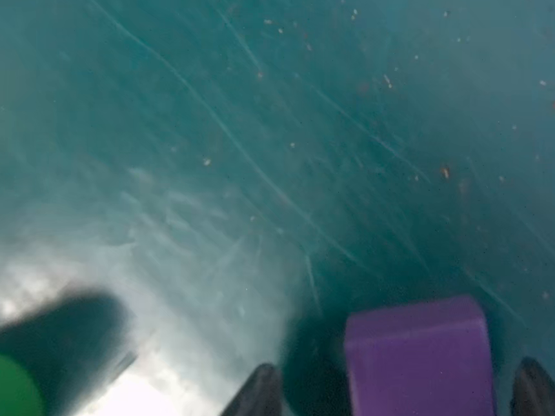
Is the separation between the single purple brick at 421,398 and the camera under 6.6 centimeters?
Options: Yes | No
No

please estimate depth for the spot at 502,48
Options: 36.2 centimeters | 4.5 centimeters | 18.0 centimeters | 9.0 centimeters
9.0 centimeters

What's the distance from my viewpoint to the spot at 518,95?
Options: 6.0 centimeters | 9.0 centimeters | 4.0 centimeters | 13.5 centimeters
9.0 centimeters

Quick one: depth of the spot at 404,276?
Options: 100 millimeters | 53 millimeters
100 millimeters

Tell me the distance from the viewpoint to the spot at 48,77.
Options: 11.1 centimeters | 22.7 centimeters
11.1 centimeters

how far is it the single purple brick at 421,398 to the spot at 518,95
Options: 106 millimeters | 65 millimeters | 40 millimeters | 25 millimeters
65 millimeters

